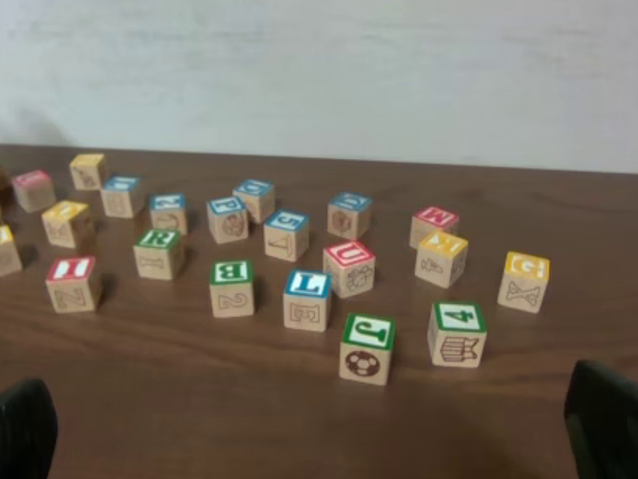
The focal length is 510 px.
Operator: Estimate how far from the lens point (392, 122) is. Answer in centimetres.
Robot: 59.5 cm
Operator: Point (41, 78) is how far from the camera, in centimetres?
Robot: 61.1 cm
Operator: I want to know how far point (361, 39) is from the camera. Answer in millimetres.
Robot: 552 mm
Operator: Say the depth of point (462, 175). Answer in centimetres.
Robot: 58.5 cm
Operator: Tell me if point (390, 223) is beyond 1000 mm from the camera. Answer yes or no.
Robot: no
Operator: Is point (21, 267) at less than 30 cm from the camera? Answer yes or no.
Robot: no
